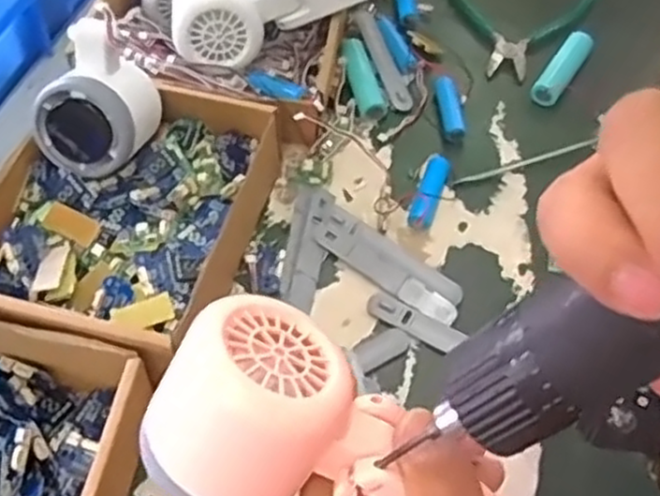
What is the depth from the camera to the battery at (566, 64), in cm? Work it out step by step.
Edges: (588, 33), (536, 104)
True size parallel to the image plane ≈ 6.2 cm
Size in the image = √((588 - 536)² + (104 - 33)²) = 88 px
Focal length ≈ 740 px
Distance from the camera = focal length × true size / size in the image = 740 × 6.2 / 88 = 52.1 cm
